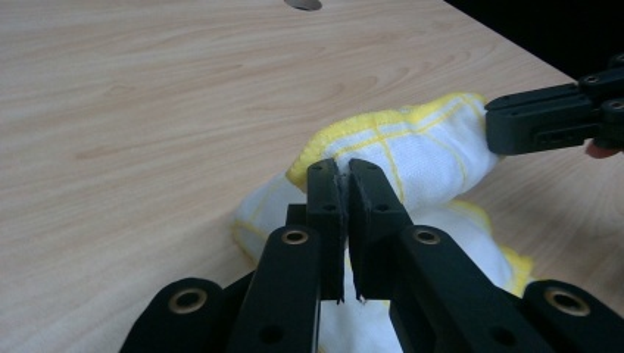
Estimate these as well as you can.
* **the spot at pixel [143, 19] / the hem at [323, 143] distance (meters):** 0.302
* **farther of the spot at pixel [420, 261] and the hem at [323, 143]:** hem at [323, 143]
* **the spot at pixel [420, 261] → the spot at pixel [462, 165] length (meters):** 0.086
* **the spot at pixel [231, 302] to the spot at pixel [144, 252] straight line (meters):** 0.129
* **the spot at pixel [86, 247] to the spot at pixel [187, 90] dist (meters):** 0.141
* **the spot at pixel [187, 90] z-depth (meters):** 0.255
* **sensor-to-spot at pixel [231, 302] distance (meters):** 0.062
